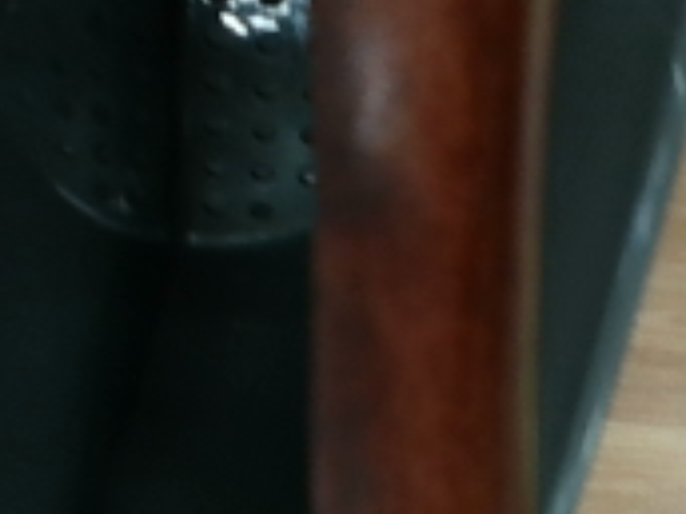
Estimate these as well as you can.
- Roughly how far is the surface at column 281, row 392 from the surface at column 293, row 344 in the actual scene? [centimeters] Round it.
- 1 centimeter
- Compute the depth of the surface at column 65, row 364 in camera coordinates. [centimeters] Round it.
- 14 centimeters
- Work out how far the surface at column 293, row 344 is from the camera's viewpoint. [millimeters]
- 197 millimeters
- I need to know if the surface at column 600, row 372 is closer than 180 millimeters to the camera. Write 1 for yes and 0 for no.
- 1
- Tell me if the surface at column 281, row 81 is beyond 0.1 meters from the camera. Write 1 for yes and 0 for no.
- 1
